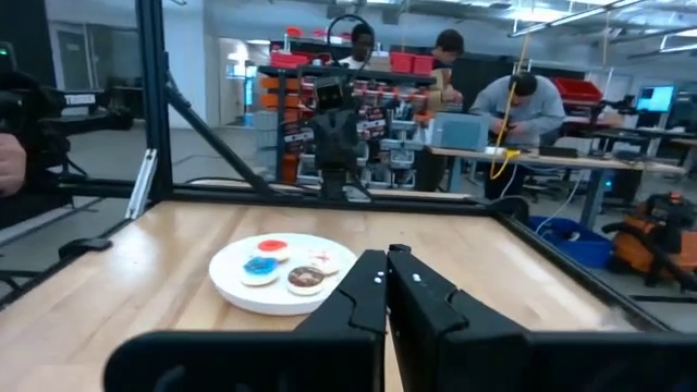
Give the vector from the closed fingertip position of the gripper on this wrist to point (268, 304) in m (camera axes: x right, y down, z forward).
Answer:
(-0.100, 0.099, 0.276)

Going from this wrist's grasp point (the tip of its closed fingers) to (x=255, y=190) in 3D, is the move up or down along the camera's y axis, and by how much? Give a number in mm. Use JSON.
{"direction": "up", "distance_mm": 34}

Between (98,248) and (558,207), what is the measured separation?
12.562 ft

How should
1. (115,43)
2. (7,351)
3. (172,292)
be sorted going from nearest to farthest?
(7,351) < (172,292) < (115,43)

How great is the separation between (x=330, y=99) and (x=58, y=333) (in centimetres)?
47.8

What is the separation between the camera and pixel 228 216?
2.240ft

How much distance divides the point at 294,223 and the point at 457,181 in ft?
6.95

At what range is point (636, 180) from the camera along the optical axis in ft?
11.18

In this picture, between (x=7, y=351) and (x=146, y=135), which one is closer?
(x=7, y=351)

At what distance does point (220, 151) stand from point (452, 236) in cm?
50.5

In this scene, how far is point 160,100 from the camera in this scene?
0.68 meters

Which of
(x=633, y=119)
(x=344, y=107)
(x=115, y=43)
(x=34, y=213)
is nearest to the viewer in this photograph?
(x=344, y=107)

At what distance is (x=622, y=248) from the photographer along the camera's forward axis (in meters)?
2.39

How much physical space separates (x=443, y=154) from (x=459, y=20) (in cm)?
331.1

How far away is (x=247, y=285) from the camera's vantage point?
432 millimetres

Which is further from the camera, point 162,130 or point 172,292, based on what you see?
point 162,130

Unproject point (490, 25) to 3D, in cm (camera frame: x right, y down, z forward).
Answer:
(189.2, -231.5, 472.4)

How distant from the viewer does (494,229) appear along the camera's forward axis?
72.8 cm

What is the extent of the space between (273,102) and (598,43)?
4574 mm

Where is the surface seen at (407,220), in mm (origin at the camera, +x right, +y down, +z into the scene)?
(121, 50, 743)

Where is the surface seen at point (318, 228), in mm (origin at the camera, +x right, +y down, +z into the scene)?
(-60, 59, 666)

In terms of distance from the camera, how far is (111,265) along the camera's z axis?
1.557 ft

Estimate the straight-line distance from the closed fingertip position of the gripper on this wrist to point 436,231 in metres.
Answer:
0.61

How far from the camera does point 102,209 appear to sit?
108.58 inches

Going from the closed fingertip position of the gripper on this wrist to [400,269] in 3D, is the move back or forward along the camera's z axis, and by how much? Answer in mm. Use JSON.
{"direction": "back", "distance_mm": 22}

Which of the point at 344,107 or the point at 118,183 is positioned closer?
the point at 344,107

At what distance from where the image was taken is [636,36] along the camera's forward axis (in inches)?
176.92
